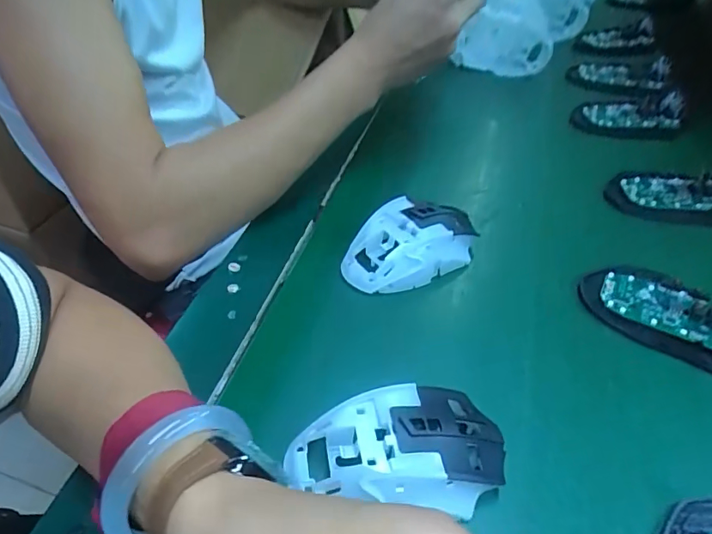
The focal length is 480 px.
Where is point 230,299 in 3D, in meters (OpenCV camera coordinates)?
(-0.098, 0.025, 0.359)

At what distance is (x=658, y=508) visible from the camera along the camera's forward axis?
261 mm

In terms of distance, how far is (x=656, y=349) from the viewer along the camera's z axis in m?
0.341

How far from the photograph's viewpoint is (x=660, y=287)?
36.6cm

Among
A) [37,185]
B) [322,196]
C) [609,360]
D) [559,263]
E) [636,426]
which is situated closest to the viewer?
[636,426]

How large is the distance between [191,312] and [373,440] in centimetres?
18.5

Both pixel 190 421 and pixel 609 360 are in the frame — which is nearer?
pixel 190 421

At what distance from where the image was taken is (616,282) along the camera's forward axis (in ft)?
1.213

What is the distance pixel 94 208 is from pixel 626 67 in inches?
24.75

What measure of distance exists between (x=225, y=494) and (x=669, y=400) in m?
0.286

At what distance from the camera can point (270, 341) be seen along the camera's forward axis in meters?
0.361

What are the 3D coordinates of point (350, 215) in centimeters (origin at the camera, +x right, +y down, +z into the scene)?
(-0.7, -4.5, 43.7)

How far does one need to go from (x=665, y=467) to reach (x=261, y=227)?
321mm

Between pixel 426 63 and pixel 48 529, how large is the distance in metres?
0.425

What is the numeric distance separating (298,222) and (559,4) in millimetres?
541

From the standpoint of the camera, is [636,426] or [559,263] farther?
[559,263]

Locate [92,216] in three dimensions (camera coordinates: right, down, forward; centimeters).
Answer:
(-20.0, -3.8, 34.6)

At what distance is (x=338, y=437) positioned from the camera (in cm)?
25.0

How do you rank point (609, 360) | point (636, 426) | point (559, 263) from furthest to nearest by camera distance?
point (559, 263) > point (609, 360) > point (636, 426)

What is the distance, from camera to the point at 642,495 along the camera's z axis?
0.267 m

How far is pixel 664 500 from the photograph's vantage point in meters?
0.265

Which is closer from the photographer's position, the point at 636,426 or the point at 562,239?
the point at 636,426

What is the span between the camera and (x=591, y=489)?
0.269 metres
